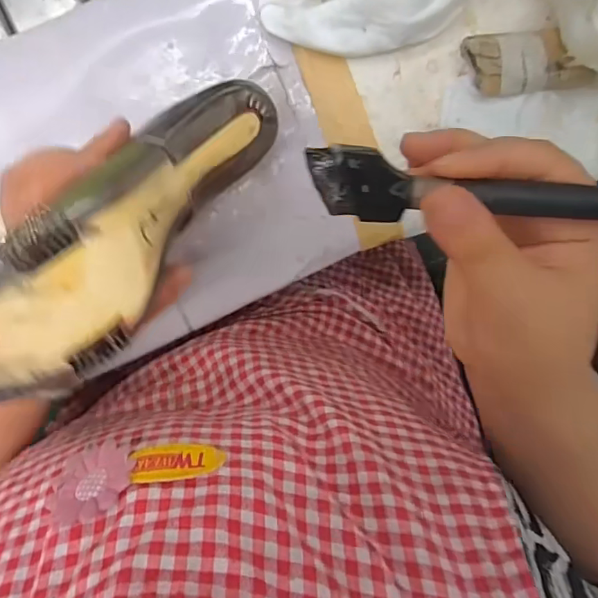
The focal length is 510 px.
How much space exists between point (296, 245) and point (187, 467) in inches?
7.85

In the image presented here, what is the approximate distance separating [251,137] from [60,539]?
0.221 metres

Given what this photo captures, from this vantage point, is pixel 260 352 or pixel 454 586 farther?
pixel 260 352

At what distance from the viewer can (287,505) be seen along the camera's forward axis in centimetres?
22.5

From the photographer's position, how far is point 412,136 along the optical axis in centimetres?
22.8

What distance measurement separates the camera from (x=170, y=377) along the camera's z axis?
337 mm

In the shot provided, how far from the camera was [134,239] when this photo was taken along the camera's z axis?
233 millimetres

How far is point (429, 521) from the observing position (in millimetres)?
235

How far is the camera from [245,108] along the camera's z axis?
11.27 inches

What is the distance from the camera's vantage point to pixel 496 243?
0.200m

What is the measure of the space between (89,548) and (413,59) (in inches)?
13.63

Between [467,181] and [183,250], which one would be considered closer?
[467,181]

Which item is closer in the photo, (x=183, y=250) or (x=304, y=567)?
(x=304, y=567)

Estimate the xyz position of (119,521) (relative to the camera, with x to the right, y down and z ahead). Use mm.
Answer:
(-73, 86, 211)

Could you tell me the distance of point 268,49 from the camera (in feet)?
1.095

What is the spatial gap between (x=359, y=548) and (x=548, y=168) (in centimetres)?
16.5

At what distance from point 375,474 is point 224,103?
202 mm

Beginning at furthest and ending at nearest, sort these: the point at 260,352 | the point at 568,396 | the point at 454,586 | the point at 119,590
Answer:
the point at 260,352 > the point at 568,396 > the point at 454,586 > the point at 119,590

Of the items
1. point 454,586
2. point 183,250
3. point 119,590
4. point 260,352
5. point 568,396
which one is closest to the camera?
point 119,590

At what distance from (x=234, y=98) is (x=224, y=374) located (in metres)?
0.163

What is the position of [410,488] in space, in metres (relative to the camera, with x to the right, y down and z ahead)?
(0.047, 0.080, 0.246)

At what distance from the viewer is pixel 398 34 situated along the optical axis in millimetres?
325

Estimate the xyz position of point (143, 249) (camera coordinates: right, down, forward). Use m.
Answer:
(-0.076, -0.025, 0.238)
